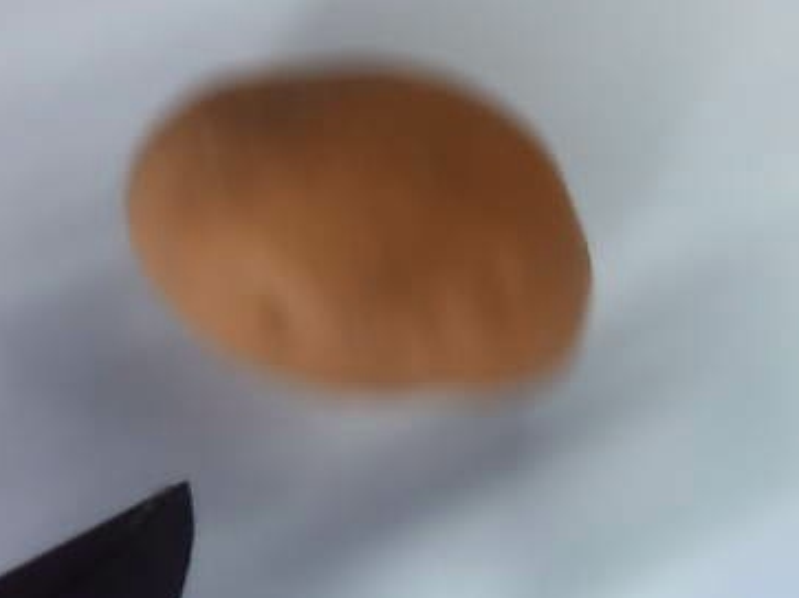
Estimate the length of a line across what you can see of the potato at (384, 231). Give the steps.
Physical size: about 8.4 cm
Edges: (130, 231), (582, 231)
Size in the image = 582 - 130 = 452 px
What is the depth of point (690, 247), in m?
0.248
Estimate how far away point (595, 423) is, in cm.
23.9
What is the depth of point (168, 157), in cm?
18.3
